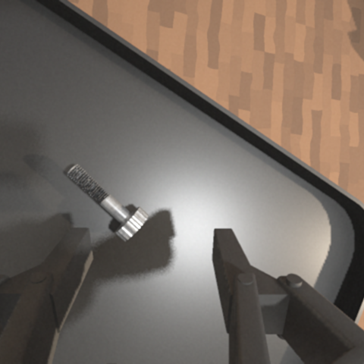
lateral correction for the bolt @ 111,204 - 2 cm to the left
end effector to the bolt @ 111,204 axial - 3 cm
